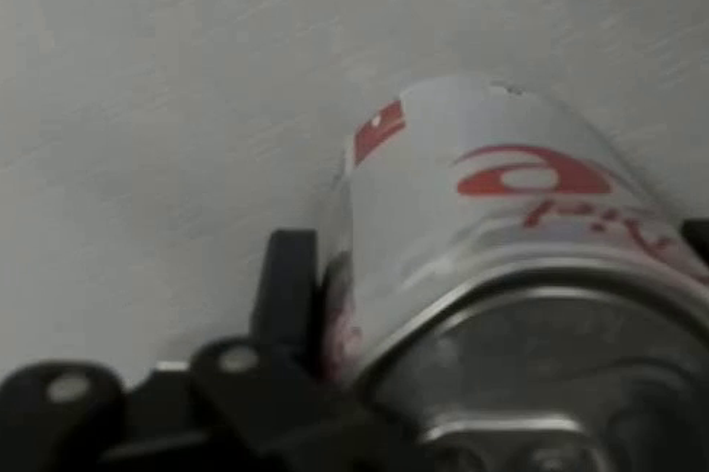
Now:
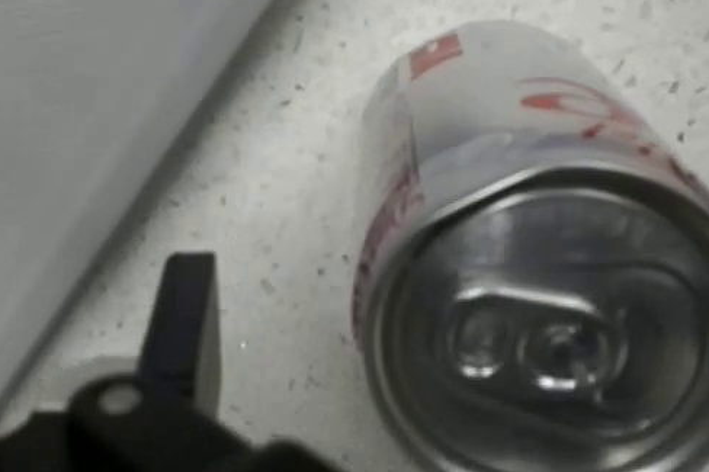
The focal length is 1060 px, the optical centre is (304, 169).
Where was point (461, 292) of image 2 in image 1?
moved
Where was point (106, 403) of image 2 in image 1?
on the gripper
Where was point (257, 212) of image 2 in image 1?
out of view
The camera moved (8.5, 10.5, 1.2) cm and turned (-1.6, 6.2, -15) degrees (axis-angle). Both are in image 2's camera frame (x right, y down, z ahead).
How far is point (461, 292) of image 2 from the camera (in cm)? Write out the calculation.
In image 1: it moved, so can't triangulate
Estimated depth ≈ 13.9 cm
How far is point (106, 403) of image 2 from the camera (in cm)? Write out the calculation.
In image 1: it moves with the camera, so can't triangulate
Estimated depth ≈ 11.2 cm
